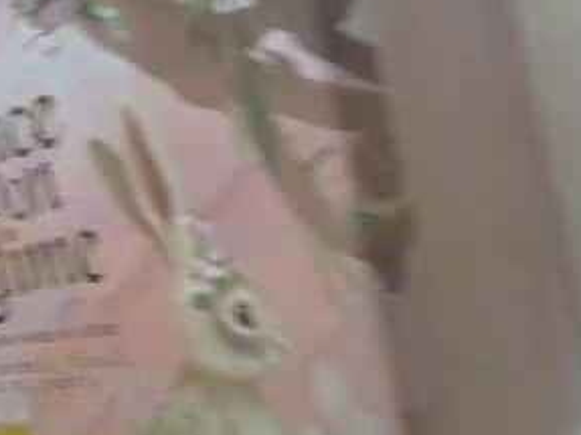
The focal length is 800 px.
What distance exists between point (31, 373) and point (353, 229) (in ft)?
0.306

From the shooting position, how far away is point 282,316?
5.17 inches

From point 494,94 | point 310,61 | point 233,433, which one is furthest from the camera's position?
point 494,94

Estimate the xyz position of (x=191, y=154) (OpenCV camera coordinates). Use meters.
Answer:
(-0.017, -0.011, 0.139)

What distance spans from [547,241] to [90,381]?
0.341 ft

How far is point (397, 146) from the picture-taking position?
0.127 m

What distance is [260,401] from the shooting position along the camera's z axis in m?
0.137

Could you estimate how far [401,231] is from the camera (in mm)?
125

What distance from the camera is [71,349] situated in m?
0.169

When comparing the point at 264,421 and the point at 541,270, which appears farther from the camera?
the point at 541,270

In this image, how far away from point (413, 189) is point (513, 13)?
7.8 cm

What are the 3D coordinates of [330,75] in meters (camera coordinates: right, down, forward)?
(0.006, -0.022, 0.120)

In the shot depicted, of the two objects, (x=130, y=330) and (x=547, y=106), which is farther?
(x=547, y=106)

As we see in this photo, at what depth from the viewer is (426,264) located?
0.130 metres

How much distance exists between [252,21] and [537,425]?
97 mm

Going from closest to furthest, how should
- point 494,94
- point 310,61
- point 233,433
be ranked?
1. point 310,61
2. point 233,433
3. point 494,94

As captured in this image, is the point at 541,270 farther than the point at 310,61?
Yes

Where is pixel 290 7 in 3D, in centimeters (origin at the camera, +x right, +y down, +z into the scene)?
(0.0, -3.2, 12.1)

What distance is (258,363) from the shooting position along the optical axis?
0.136 metres

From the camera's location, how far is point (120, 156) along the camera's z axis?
150 millimetres

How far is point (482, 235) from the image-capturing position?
0.150 m

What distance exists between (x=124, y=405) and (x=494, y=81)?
3.99 inches

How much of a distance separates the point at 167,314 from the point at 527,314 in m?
0.072
